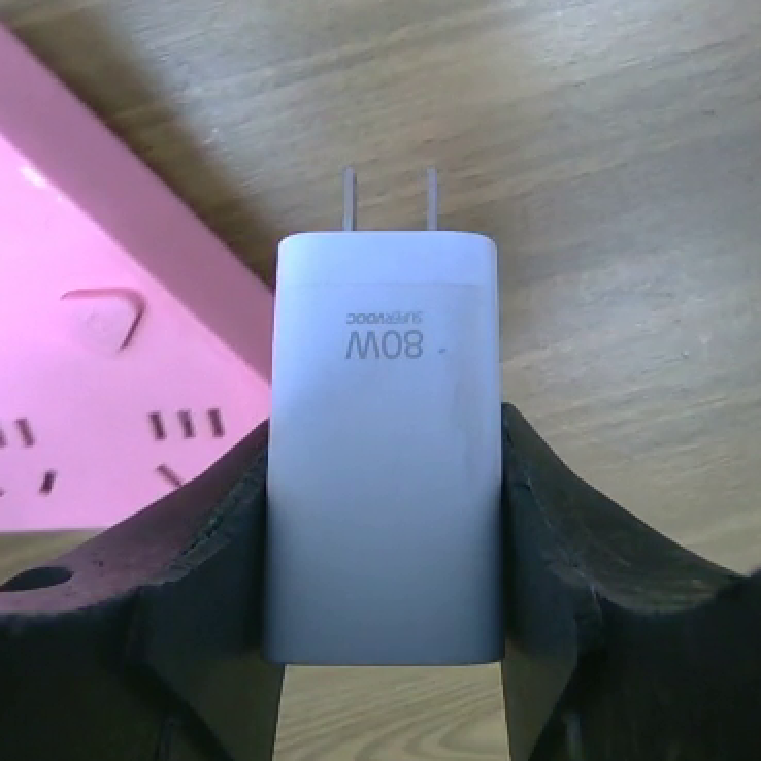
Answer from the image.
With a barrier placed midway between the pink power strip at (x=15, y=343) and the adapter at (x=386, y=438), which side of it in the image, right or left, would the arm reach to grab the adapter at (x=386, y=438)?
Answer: right
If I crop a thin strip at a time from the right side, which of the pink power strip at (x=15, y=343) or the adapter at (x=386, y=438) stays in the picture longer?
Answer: the pink power strip
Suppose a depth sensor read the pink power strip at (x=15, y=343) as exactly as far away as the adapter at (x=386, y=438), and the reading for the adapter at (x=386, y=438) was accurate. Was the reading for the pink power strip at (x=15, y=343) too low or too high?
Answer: too low
